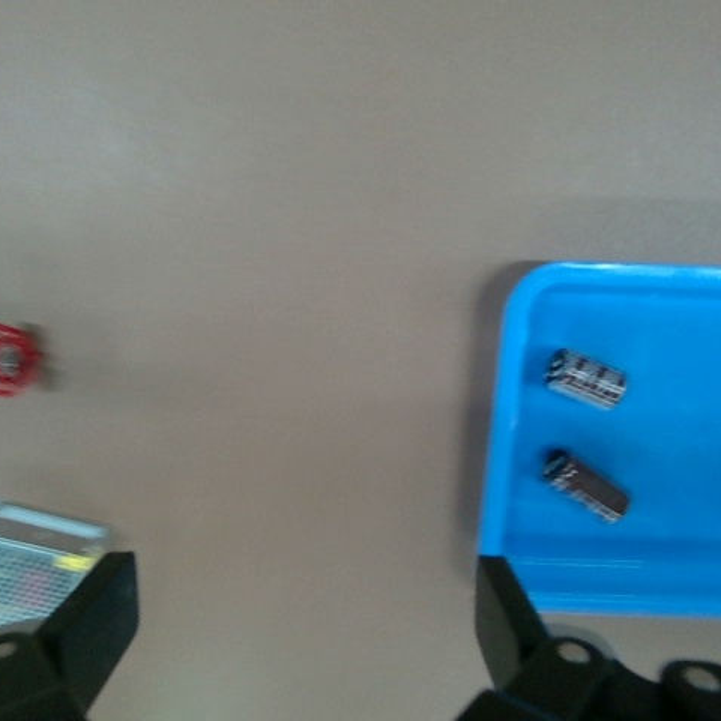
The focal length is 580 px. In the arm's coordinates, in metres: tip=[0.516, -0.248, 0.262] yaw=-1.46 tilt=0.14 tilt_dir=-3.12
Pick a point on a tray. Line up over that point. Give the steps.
Tray: pixel (517, 434)
Spot straight below the gripper: (333, 368)
Gap right in the image ≈ 0.137 m
Gap up in the image ≈ -0.052 m
Image right, in the arm's axes = (cos(yaw), sin(yaw)) = (cos(-1.46), sin(-1.46)) = (0.111, -0.994)
Image up, in the arm's axes = (-sin(yaw), cos(yaw)) = (0.994, 0.111)
Move = gap right * image right + gap up * image up = 0.137 * (0.111, -0.994) + (-0.052) * (0.994, 0.111) = (-0.036, -0.142) m
Goal = tip + move = (0.516, -0.248) + (-0.036, -0.142) = (0.480, -0.390) m
Length of the move = sqrt((-0.036)^2 + (-0.142)^2) = 0.146 m
Already lined up (within 0.02 m)? 0.146 >= 0.02, so no
